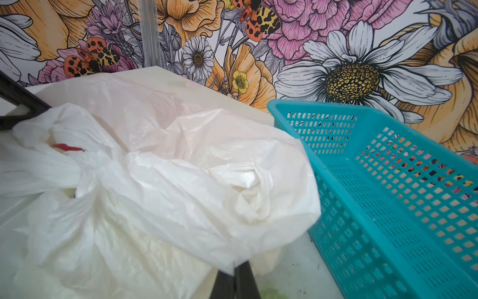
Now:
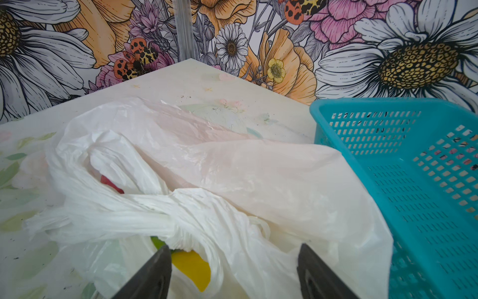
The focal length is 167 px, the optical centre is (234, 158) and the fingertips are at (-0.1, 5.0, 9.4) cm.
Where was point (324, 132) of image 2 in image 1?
[280, 123]
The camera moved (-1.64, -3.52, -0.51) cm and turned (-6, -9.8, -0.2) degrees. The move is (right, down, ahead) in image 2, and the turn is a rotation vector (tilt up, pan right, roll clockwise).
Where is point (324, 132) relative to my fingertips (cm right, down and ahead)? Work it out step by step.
In image 1: (280, 123)
Lens distortion: small
Without the rotation = (280, 123) rotated by (6, 9.8, 0.2) degrees = (315, 101)
Shift in y = 101 - 132 = -31 px
Pixels from centre = 101 - 158 = -57 px
Depth = (focal length * move down - pixels from centre * move ahead) / shift = (167 * (-3.52) - (-57) * (-0.51)) / (-31) = (-587.84 - 29.07) / (-31) = -616.91 / (-31) = 19.9 cm
Right of the camera: about 10.8 cm
Down from the camera: about -2.9 cm
From the fingertips = (right, down, depth) - fingertips = (10.8, -2.9, 19.9) - (-0.1, 5.0, 9.4) = (10.9, -7.9, 10.5) cm
Is that point where the fingertips would close? no
